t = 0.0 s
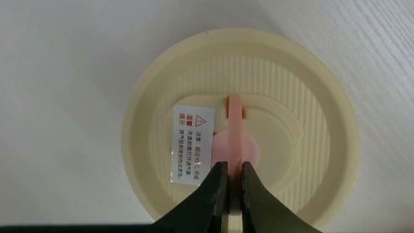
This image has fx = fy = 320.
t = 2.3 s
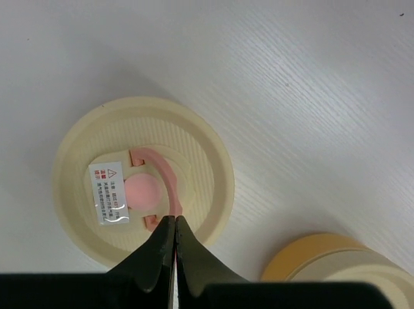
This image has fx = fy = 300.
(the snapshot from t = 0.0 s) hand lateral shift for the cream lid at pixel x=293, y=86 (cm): 3.0 to the right
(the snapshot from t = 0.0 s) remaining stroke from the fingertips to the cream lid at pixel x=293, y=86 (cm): 4.0
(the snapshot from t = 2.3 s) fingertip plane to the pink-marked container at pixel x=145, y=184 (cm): 4.1
